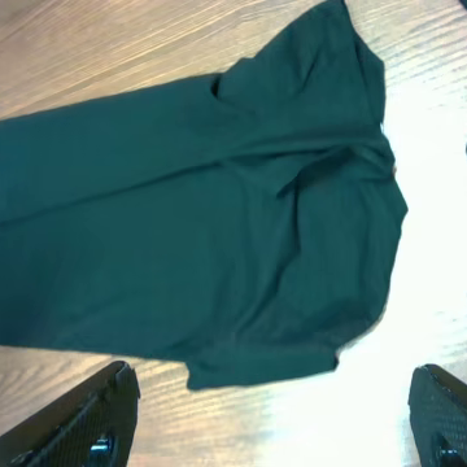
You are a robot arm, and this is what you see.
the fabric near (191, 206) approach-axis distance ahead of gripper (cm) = 40.3
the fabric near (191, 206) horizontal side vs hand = left
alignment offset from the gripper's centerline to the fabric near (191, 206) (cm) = left by 10.1, down by 11.3
